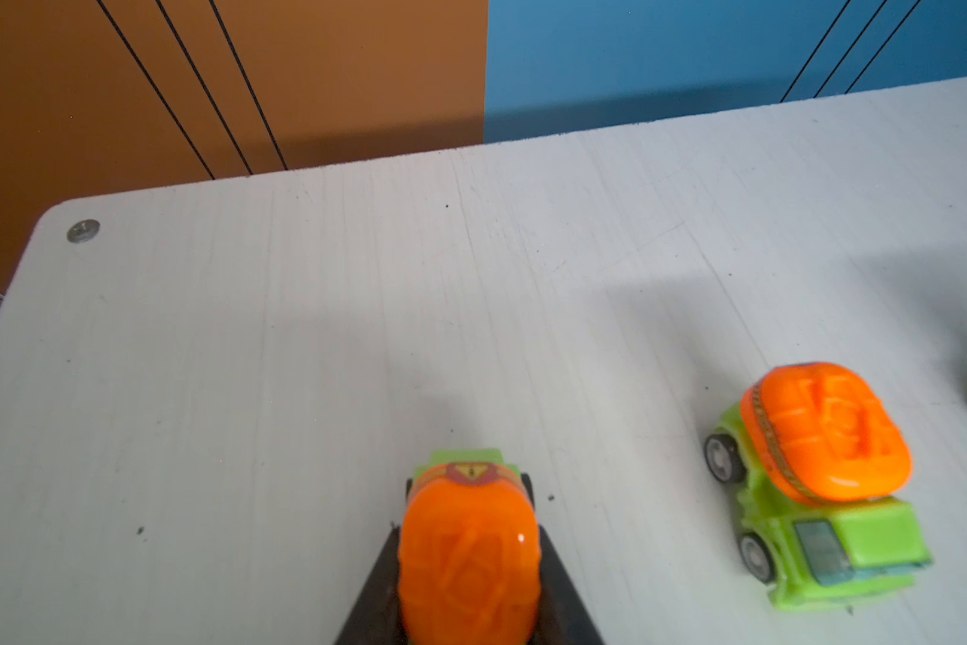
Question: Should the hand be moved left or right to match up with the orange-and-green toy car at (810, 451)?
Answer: right

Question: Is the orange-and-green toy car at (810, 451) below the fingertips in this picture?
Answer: no

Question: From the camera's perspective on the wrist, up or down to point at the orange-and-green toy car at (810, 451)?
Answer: up

